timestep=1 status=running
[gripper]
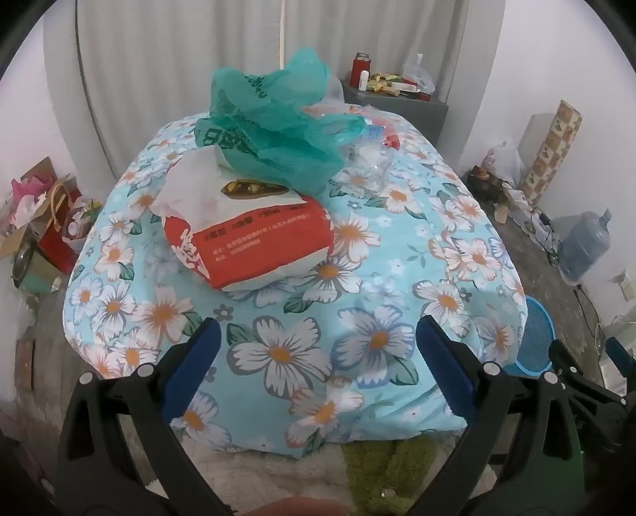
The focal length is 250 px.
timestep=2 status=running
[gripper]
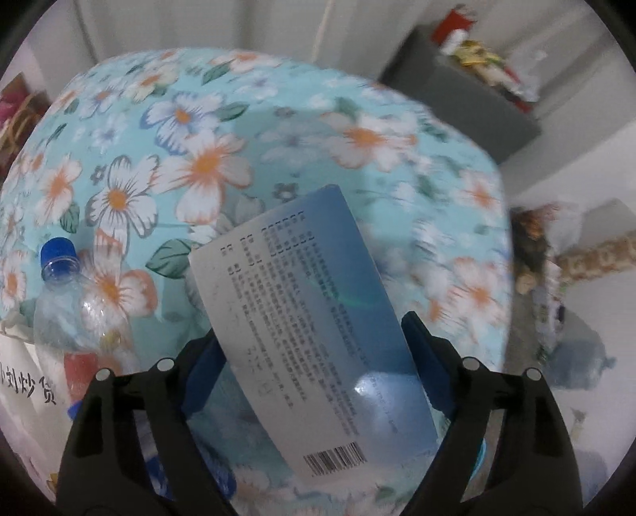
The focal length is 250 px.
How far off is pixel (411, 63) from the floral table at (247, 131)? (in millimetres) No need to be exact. about 747 millimetres
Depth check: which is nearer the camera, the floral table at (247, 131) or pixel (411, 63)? the floral table at (247, 131)
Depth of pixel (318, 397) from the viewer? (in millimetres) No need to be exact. about 83 millimetres
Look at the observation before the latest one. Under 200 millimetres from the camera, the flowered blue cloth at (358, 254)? no
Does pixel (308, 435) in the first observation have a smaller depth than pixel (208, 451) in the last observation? no
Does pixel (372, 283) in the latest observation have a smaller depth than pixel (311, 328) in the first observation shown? yes
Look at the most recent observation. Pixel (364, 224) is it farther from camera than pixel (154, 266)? yes
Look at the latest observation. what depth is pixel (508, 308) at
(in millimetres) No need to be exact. about 182 millimetres
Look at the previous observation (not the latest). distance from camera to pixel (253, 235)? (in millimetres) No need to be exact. about 196 millimetres
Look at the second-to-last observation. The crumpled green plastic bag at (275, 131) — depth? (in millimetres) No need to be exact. about 222 millimetres
